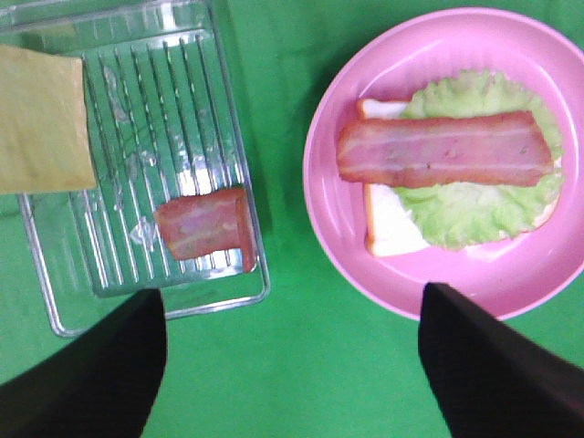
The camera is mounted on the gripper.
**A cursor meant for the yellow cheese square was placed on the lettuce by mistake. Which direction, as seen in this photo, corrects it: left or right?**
left

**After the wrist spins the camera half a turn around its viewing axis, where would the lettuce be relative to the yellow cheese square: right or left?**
left

